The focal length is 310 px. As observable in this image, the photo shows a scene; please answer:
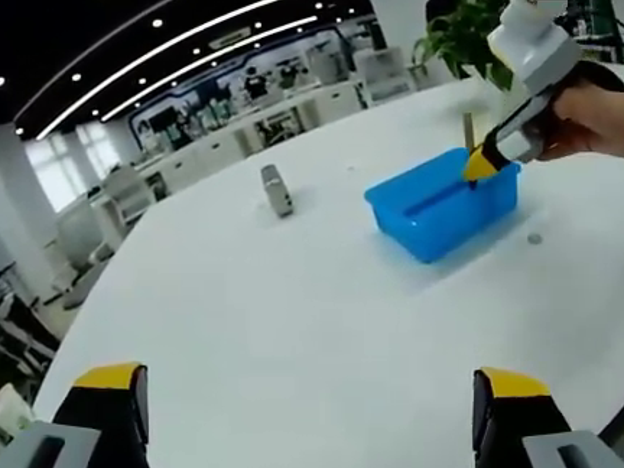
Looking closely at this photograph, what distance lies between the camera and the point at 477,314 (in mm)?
224

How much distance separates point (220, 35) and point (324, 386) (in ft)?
16.741

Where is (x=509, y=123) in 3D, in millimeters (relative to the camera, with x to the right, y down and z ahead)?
(179, -98, 222)

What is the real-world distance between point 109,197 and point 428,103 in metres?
2.781

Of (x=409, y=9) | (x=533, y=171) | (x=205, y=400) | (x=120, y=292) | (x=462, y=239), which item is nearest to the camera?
(x=205, y=400)

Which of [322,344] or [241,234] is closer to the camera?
[322,344]

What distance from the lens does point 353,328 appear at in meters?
0.268

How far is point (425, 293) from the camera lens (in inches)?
10.58

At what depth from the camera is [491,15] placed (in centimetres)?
44.7

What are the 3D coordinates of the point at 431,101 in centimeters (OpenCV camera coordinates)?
(38.8, -42.6, 87.2)

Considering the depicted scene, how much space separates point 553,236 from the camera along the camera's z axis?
0.811ft

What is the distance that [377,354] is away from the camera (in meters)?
0.234

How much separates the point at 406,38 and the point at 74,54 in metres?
3.870

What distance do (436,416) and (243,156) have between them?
2.662 metres

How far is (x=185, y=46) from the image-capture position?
3.790 metres

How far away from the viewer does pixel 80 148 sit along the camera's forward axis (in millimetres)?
4321

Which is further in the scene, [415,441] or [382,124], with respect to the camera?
[382,124]

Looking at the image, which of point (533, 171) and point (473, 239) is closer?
point (473, 239)

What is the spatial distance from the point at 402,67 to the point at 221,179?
2368 millimetres

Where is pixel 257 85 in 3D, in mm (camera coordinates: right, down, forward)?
(-851, -2309, 4330)

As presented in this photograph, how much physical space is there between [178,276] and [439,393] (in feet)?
1.441

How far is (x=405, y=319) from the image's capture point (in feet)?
0.832

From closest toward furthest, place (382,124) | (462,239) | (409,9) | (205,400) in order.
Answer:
(205,400)
(462,239)
(382,124)
(409,9)
